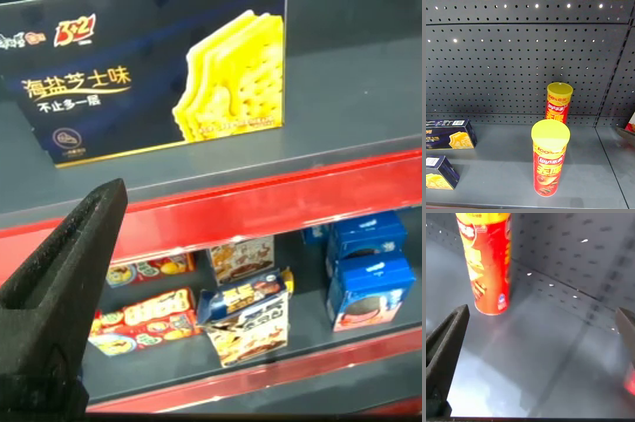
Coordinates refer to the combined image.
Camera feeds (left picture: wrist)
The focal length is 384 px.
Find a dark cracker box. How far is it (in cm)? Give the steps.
Pixel: (150, 76)
Edges: (5, 83), (284, 83)
Size in the image = 284 - 5 = 279 px
Actual size ≈ 15.8 cm
Depth = focal length * actual size / size in the image = 384 * 15.8 / 279 = 21.7 cm
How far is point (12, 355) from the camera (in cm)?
6.8
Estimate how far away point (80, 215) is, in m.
0.104
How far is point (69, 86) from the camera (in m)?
0.212
